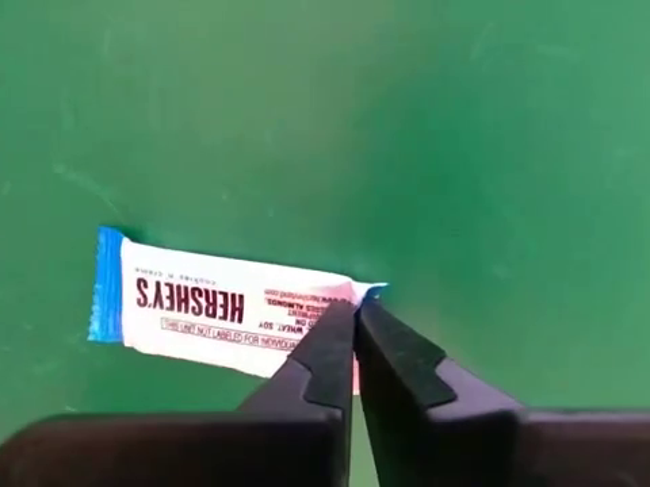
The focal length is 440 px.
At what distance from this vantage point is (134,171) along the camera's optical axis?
0.121m

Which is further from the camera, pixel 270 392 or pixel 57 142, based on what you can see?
pixel 57 142

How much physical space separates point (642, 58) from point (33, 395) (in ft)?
0.658

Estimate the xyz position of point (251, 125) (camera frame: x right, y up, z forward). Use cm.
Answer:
(-1.9, 3.0, 11.1)

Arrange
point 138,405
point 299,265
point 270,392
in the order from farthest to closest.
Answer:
point 138,405 → point 299,265 → point 270,392

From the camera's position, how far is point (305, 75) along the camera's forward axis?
0.347ft

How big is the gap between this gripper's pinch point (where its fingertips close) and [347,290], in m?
0.010

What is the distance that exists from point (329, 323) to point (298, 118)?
2.06 inches

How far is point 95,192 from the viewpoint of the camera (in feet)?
0.408

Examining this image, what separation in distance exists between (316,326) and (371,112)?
53 millimetres

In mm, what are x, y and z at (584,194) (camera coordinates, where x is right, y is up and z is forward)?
(60, 11, 102)

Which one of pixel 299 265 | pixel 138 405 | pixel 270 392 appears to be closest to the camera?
pixel 270 392

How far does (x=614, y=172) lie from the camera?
100mm

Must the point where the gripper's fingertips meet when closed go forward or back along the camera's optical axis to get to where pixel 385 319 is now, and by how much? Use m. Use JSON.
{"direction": "back", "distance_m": 0.018}

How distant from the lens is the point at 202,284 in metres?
0.122

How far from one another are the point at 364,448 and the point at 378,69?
0.107m

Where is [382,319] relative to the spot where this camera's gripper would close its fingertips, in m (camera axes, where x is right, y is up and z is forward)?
(0.003, 0.003, -0.018)

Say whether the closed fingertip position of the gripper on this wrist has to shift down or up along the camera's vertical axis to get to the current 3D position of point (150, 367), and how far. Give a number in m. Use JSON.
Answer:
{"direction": "down", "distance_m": 0.020}

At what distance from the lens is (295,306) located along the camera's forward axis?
0.390ft

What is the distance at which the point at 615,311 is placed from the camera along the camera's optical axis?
0.355ft

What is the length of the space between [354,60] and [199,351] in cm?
9.1

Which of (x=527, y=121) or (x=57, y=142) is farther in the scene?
(x=57, y=142)

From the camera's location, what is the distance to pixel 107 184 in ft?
0.404

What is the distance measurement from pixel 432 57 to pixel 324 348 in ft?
0.228

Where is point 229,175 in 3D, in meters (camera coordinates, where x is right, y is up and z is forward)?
(-0.025, 0.018, 0.116)

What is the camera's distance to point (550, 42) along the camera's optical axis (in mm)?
95

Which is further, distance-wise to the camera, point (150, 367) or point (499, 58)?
point (150, 367)
